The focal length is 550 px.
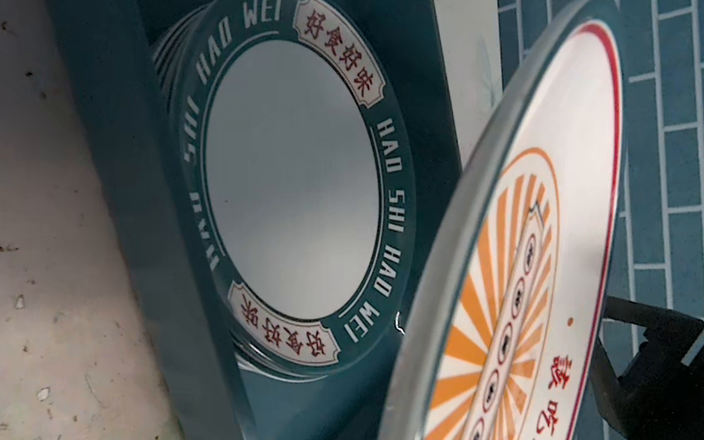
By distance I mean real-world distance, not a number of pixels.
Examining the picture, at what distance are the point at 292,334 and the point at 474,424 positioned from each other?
5.05 inches

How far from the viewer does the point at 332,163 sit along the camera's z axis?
0.31 m

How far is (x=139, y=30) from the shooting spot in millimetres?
185

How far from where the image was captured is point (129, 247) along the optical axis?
24.1cm

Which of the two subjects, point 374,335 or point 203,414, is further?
point 374,335

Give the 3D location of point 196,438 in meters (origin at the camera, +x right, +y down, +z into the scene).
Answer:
(-0.071, 0.095, 0.252)

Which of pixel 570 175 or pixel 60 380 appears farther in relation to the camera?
pixel 60 380

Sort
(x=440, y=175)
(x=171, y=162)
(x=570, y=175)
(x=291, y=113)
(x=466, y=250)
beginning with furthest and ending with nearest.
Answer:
(x=440, y=175)
(x=291, y=113)
(x=171, y=162)
(x=570, y=175)
(x=466, y=250)

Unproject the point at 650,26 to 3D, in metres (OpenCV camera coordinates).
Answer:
(0.368, -0.219, 0.686)

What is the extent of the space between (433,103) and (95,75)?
22.5 cm

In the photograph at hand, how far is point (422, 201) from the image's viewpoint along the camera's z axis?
39.0cm

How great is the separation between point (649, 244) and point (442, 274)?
70.8cm

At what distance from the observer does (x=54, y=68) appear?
9.35 inches

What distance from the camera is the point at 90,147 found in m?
0.24

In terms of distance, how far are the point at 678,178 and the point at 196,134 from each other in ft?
2.10

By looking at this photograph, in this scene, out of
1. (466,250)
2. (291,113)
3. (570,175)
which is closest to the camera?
(466,250)

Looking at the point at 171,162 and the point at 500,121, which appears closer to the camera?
the point at 500,121

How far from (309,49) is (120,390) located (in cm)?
17.9

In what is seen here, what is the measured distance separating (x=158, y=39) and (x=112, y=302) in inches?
4.71

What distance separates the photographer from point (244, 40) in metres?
0.25

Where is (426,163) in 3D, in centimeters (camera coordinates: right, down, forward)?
(5.2, -3.4, 38.6)

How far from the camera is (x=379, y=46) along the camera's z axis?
37.9 cm

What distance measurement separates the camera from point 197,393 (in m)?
0.23
